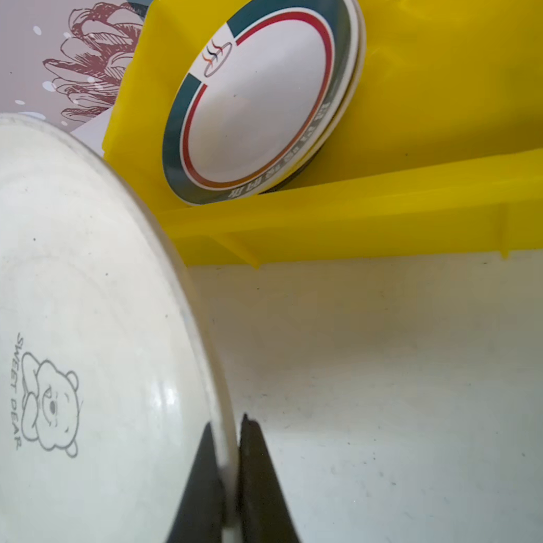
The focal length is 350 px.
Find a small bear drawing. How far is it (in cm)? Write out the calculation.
Pixel: (52, 411)
Edges: (49, 450), (50, 362)
Apparent size = √((50 - 49)² + (450 - 362)²) = 88 px
Real size ≈ 3.3 cm
Distance from the camera = focal length × real size / apparent size = 350 × 3.3 / 88 = 13.1 cm
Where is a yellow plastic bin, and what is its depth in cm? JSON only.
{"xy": [537, 125], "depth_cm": 20.6}
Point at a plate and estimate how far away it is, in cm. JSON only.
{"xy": [263, 86], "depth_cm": 27.4}
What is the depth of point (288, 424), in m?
0.23
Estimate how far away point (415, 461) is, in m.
0.18
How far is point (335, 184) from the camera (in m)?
0.16
